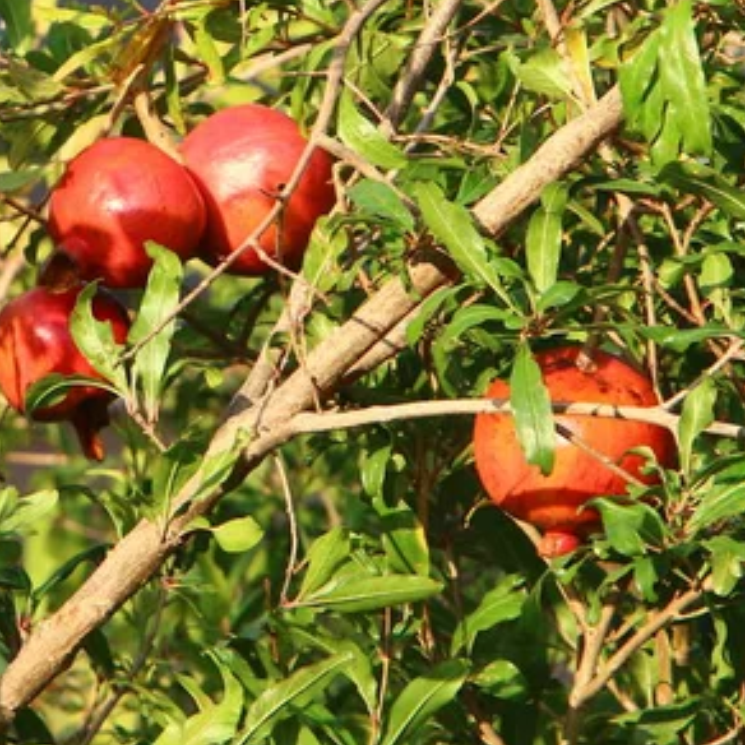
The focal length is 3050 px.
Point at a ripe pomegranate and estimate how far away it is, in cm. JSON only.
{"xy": [570, 460], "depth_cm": 123.7}
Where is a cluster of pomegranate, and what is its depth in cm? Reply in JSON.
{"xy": [169, 215], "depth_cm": 131.6}
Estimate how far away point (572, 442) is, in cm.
122.1
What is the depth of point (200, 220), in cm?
133.2
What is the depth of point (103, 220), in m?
1.31
